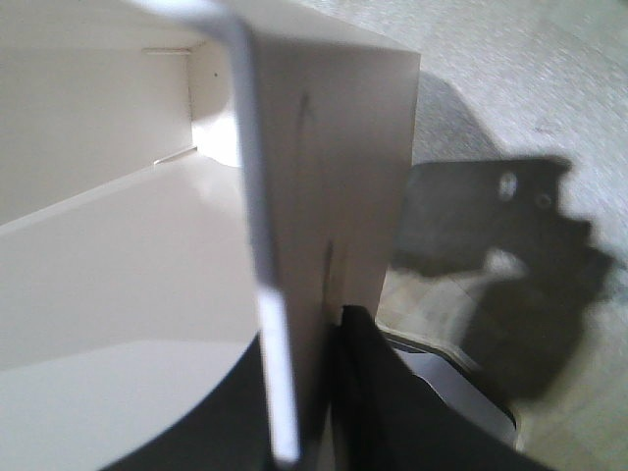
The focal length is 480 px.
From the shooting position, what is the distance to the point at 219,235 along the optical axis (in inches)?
17.14

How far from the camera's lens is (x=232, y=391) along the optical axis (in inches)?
3.17

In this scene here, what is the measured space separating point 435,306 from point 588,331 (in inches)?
8.19

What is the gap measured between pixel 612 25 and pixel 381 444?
69.8 centimetres

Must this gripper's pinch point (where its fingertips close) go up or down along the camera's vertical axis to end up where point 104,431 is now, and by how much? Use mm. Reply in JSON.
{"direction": "down", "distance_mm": 63}

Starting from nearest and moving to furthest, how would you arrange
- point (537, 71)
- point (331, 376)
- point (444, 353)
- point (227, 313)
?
point (331, 376), point (227, 313), point (537, 71), point (444, 353)

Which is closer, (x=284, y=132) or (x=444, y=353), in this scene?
(x=284, y=132)

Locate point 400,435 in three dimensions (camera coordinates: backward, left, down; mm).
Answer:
(-67, -12, 29)

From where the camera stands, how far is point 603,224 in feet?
2.096

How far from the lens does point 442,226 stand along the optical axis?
2.416 feet

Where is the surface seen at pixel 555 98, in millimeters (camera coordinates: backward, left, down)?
(-644, -315, -161)

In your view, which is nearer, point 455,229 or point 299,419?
point 299,419

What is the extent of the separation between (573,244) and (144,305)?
0.574 meters

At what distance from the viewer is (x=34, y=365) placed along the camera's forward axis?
25.1cm

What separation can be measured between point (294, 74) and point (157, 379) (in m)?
0.206

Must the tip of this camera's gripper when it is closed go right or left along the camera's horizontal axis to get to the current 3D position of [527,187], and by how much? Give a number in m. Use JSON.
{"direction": "right", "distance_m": 0.292}

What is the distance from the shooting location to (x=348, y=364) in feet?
0.319

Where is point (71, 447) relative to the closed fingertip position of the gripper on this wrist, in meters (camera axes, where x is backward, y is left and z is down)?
(-0.087, 0.104, 0.066)

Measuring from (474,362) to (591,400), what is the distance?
0.523ft

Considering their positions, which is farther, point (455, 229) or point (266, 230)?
point (455, 229)

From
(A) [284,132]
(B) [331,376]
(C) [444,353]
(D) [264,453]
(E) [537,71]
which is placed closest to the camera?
(D) [264,453]

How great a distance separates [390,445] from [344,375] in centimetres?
3.8

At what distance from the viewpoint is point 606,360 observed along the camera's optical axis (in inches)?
26.21

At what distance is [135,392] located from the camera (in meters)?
0.240

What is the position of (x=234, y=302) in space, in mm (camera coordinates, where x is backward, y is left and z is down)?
(-327, 55, 55)

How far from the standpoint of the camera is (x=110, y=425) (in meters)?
0.220

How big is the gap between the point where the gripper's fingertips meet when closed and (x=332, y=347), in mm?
4
